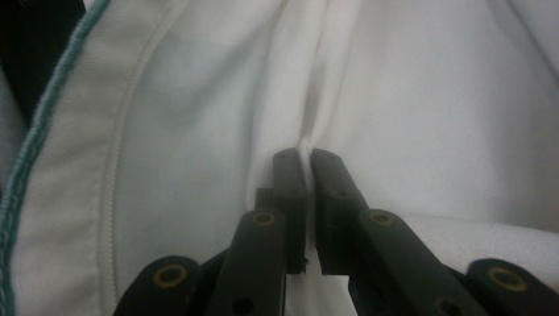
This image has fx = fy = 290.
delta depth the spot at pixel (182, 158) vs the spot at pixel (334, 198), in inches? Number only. 2.0
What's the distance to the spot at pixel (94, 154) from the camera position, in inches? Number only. 5.1
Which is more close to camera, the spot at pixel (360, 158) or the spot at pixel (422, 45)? spot at pixel (360, 158)
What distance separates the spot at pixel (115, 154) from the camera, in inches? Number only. 5.2
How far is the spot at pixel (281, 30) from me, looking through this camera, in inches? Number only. 5.1
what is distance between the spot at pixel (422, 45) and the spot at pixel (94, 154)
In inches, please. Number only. 6.7
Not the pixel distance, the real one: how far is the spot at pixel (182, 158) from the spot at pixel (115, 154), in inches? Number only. 1.3
